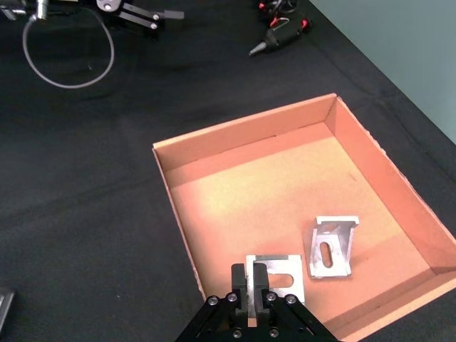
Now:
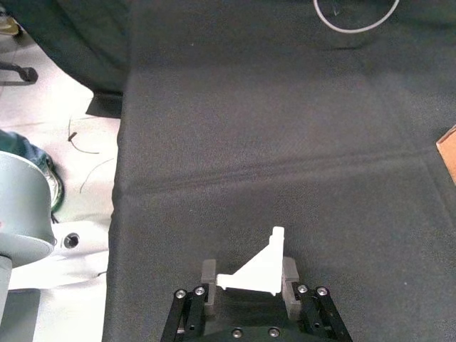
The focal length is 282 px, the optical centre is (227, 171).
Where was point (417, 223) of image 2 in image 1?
[133, 244]
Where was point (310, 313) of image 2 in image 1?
on the gripper
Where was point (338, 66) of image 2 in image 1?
[85, 115]
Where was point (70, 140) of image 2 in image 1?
out of view
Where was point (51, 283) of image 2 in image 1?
out of view
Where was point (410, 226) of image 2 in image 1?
[127, 248]
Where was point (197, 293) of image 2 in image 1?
on the gripper
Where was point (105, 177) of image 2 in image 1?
out of view
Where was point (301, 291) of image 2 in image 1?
on the gripper
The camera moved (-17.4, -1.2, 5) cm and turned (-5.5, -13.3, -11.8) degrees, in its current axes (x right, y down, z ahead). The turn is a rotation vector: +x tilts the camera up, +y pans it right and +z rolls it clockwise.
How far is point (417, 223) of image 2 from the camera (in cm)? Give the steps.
In image 1: (133, 244)
Lens distortion: small
Without the rotation = (133, 244) rotated by (5.5, 13.3, 11.8) degrees = (193, 200)
Disparity in x = 193 - 417 = -224 px
Pixels from centre = 193 - 227 = -34 px
Depth = (focal length * move right - pixels from centre * move ahead) / disparity = (282 * (-17.4) - (-34) * 5) / (-224) = (-4906.8 - (-170)) / (-224) = -4736.8 / (-224) = 21.1 cm
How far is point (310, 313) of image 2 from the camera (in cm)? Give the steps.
In image 1: it moves with the camera, so can't triangulate
Depth ~ 12.4 cm
